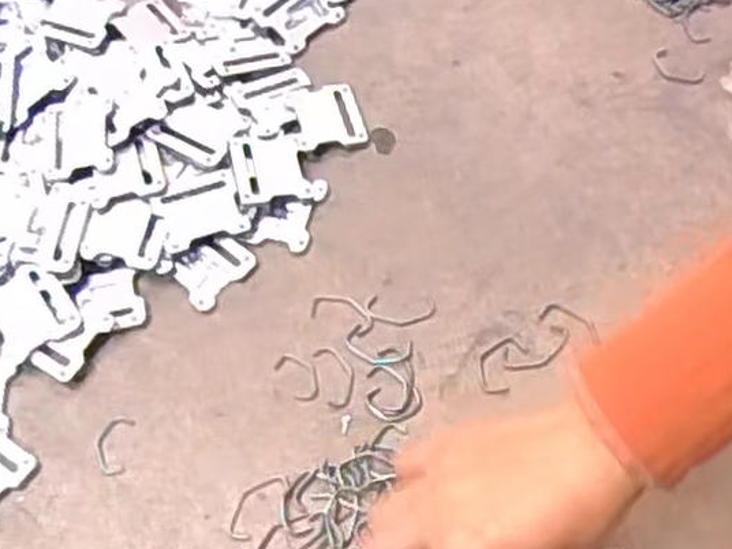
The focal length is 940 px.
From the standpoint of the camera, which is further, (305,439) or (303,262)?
(303,262)

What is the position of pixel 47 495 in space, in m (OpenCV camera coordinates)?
(-0.163, 0.113, 0.492)

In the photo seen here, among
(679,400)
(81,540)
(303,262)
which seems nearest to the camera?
(679,400)

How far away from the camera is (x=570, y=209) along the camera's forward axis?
0.558 metres

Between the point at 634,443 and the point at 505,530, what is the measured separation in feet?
0.206

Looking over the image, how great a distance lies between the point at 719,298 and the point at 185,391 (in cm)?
29.2

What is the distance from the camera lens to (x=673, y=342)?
13.85 inches

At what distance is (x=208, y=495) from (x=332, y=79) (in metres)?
0.279

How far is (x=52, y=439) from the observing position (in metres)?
0.508

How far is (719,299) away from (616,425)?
0.062 m

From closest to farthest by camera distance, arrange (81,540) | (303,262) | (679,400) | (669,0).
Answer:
1. (679,400)
2. (81,540)
3. (303,262)
4. (669,0)

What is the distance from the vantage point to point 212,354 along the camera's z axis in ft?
1.727

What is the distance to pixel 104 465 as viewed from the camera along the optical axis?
1.632 ft

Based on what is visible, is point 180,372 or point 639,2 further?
point 639,2

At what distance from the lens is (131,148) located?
0.573m

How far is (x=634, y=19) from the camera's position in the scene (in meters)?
0.634

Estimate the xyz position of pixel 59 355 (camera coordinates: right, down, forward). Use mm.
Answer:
(-167, 44, 524)

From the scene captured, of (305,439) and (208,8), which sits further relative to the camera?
(208,8)

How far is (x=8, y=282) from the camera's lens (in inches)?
21.33

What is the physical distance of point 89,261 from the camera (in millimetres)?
545

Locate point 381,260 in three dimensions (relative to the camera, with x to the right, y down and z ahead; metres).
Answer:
(0.009, -0.008, 0.550)

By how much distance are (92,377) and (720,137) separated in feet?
1.317

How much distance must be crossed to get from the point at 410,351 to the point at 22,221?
23.5 centimetres
